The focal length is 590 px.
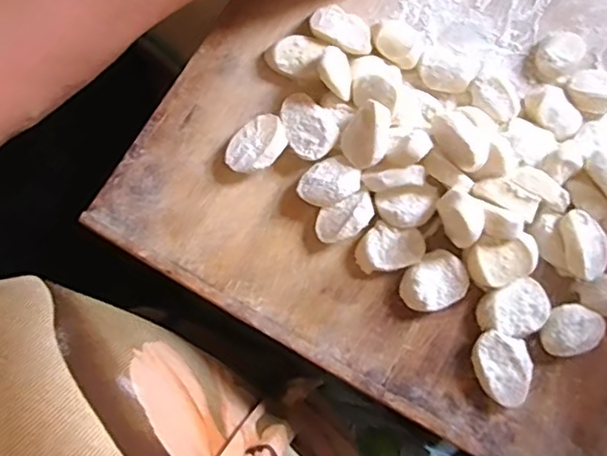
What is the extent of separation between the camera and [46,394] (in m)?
0.228

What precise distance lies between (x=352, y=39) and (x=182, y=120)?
0.344 feet

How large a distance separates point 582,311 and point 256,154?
7.07 inches

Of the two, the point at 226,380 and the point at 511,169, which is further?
the point at 226,380

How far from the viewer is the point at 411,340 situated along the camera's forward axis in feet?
1.013

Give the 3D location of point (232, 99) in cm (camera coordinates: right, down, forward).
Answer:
(-3.9, -7.3, 32.1)

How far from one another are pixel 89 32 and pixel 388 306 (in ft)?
0.649

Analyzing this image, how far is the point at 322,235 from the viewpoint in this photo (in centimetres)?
30.4

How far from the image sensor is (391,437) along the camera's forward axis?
498 millimetres

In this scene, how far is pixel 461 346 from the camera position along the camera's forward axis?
0.310 m

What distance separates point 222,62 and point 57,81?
90 mm

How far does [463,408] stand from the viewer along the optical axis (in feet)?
1.010

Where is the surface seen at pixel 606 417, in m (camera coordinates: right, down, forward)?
(0.150, 0.090, 0.312)

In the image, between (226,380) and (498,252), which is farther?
(226,380)

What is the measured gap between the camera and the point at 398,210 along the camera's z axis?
0.302 metres

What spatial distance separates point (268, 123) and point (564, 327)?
179 millimetres

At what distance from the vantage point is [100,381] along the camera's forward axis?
0.251 metres

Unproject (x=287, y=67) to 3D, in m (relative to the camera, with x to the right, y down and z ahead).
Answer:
(-0.008, -0.089, 0.316)

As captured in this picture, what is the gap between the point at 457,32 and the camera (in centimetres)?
33.9

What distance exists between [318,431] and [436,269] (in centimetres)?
16.4
